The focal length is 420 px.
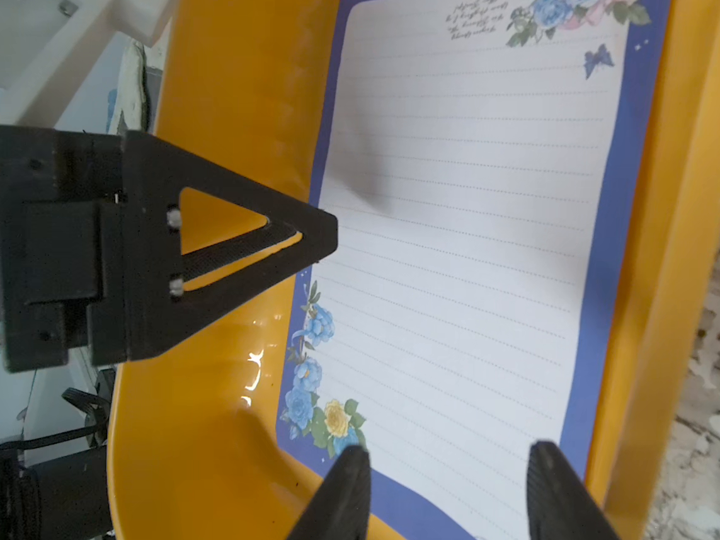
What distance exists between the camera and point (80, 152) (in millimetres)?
143

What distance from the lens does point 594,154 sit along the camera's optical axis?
0.13 m

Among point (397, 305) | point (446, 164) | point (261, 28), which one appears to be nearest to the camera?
point (446, 164)

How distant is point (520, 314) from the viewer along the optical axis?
0.15 meters

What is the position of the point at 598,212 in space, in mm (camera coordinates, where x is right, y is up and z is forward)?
(83, 18, 134)

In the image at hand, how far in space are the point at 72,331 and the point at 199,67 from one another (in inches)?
5.13

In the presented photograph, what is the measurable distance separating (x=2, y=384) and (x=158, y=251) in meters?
0.64

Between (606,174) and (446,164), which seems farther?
(446,164)

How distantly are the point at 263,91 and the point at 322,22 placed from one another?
1.92 inches

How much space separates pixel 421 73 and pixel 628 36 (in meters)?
0.09

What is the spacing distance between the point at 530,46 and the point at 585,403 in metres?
0.12

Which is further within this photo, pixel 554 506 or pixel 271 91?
pixel 271 91

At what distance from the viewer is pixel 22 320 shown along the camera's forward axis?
137 millimetres

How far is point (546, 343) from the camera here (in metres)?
0.15

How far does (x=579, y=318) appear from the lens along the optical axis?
0.463ft

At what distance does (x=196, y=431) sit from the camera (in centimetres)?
26.9

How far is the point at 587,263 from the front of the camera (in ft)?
0.45

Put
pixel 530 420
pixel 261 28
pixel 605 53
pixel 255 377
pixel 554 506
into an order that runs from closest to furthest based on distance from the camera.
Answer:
1. pixel 554 506
2. pixel 605 53
3. pixel 530 420
4. pixel 261 28
5. pixel 255 377

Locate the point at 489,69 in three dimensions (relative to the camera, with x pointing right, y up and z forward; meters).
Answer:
(0.053, 0.077, 0.161)

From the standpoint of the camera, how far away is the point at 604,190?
0.13 metres

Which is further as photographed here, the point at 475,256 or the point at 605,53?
the point at 475,256

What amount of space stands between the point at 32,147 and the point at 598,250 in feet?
0.57

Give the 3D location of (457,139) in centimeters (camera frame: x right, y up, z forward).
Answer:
(4.2, 5.2, 17.2)
